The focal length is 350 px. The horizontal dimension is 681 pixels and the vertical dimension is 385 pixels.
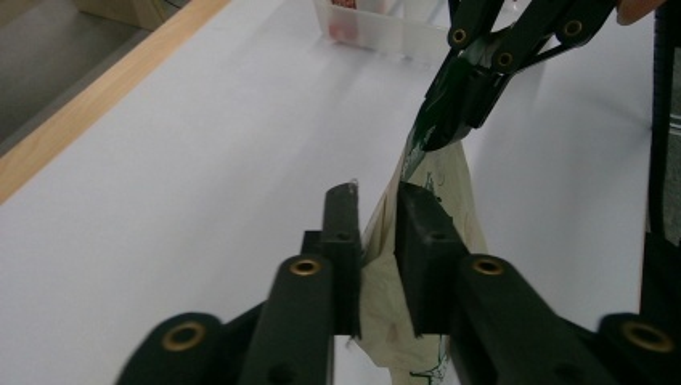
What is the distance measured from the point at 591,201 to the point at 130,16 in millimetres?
1862

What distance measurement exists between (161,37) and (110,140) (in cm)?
20.1

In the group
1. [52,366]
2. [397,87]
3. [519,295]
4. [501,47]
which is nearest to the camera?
[519,295]

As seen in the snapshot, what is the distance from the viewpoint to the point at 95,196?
0.313 m

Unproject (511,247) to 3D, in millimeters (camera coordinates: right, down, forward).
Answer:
(125, 40, 254)

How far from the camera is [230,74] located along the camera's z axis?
0.387 m

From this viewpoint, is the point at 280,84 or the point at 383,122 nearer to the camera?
the point at 383,122

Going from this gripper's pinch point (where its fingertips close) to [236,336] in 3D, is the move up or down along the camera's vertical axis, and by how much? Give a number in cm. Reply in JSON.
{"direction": "down", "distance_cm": 1.9}

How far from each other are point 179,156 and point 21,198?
14.7cm

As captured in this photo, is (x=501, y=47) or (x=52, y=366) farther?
(x=52, y=366)

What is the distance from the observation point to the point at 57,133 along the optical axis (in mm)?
389

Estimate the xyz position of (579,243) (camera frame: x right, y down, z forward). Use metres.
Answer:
(0.173, 0.037, 0.252)

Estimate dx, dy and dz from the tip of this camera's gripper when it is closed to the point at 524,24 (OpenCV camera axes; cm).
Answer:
(5.9, -7.0, 1.6)

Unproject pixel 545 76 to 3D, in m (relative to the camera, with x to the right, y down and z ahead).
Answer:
(0.203, -0.116, 0.345)

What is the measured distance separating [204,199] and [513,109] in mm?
292

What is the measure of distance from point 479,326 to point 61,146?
1.521 feet

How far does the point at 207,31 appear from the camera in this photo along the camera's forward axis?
436 mm

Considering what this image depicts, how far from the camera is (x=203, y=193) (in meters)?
0.305

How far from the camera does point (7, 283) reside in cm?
27.5

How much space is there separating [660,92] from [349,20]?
28.8cm

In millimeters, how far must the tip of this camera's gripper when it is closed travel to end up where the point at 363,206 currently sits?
170

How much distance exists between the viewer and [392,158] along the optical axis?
307 millimetres

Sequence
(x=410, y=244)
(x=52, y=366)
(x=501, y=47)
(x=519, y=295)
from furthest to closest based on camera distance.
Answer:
1. (x=52, y=366)
2. (x=501, y=47)
3. (x=410, y=244)
4. (x=519, y=295)

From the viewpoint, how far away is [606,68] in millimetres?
344

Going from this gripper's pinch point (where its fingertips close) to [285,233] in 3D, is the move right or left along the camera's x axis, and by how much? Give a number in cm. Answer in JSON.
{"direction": "left", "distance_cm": 5.4}

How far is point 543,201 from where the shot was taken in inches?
10.73

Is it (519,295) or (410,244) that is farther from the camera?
(410,244)
